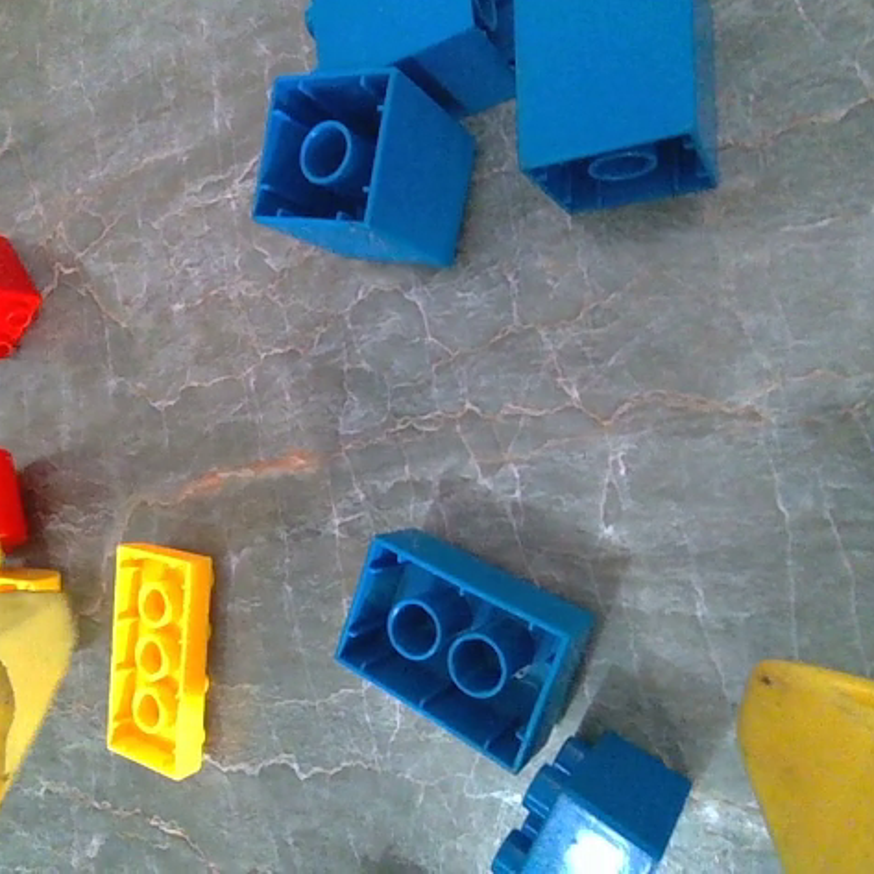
How long is the yellow lego at [165, 586] physically? Answer in a sentence.
=> I'd say 66 mm.
Estimate the true distance between the yellow lego at [165, 586] and the blue brick at [475, 647]. Tell me briefly.
=> ~101 mm
The blue brick at [475, 647] or the yellow lego at [165, 586], which one's closer? Answer in a sentence.
=> The blue brick is the nearer one.
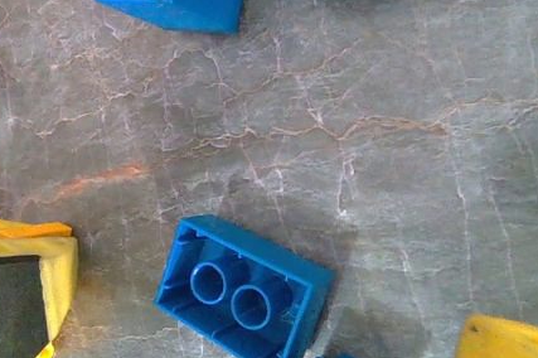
How long is the blue brick at [248, 294] physically? Answer in a sentence.
=> I'd say 50 mm.
